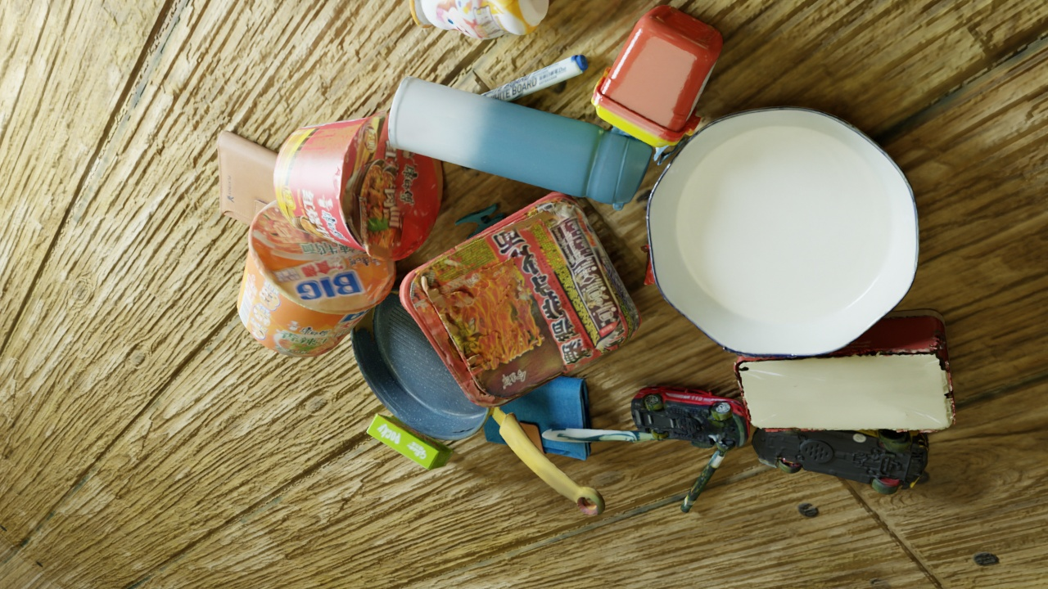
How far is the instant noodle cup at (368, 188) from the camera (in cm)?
71.6
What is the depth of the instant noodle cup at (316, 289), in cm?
78.7
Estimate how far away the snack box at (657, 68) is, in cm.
56.0
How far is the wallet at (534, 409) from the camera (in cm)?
86.1
